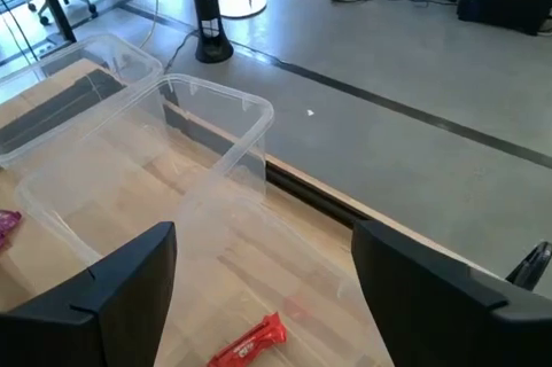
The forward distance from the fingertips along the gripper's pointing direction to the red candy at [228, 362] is 19 centimetres.
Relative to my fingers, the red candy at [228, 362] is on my left.
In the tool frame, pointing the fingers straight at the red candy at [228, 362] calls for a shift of 2 centimetres left and 26 centimetres down.
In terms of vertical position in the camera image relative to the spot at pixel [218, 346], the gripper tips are further up.
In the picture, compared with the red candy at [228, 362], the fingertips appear higher.
